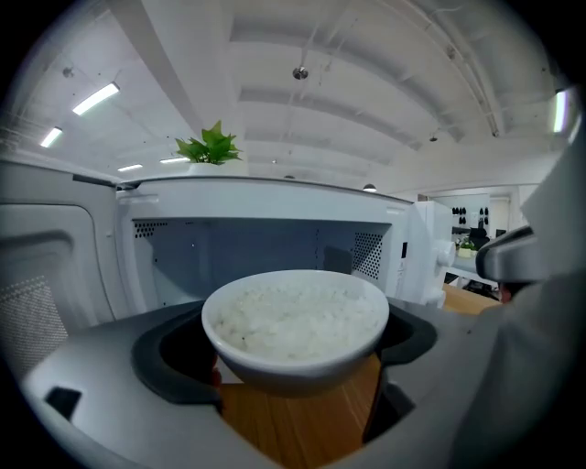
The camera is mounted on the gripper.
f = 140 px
Who's farther from the camera here, point column 297, row 115 or point column 192, row 244?
Answer:
Of the two, point column 297, row 115 and point column 192, row 244, the farther is point column 297, row 115.
depth from camera for point column 194, row 214
A rough figure will do.
Answer:
The camera's distance to point column 194, row 214 comes out to 10 centimeters.
I need the actual distance from point column 192, row 244 to point column 381, row 224, not the on-screen one. A rough figure will do.
Answer:
Between point column 192, row 244 and point column 381, row 224, the distance is 33 centimeters.
How far away does point column 358, row 131 sit from the point where this was shot? A rough figure will do.
Answer:
Along the camera's viewing axis, point column 358, row 131 is 324 centimeters out.
How far does point column 363, row 134 lie from the point of view of this shot? A rough figure will do.
Answer:
In camera coordinates, point column 363, row 134 has a depth of 331 centimeters.
quick check: point column 381, row 224 or point column 281, row 286 closer to cam?
Answer:
Comparing point column 381, row 224 with point column 281, row 286, the nearer to the camera is point column 281, row 286.
Roughly how far is point column 358, row 131 from point column 297, row 115 in the actual scene? A rough figure will do.
Answer:
Measured in 3D, the distance from point column 358, row 131 to point column 297, row 115 is 183 centimeters.
